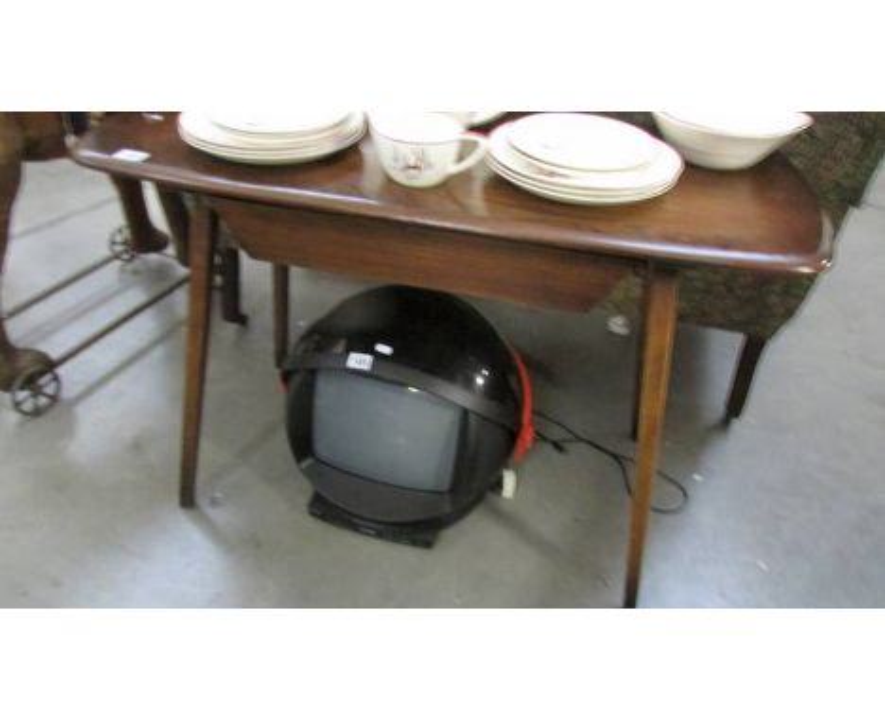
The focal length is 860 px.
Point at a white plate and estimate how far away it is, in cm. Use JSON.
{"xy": [587, 180], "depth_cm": 96.8}
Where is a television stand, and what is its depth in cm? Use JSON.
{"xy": [371, 526], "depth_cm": 136.7}
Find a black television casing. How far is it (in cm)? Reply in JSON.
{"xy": [422, 365], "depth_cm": 121.1}
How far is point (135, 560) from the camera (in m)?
1.32
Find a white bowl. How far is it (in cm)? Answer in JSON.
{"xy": [728, 137], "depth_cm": 103.6}
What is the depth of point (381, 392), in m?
1.24
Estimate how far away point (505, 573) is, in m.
1.33
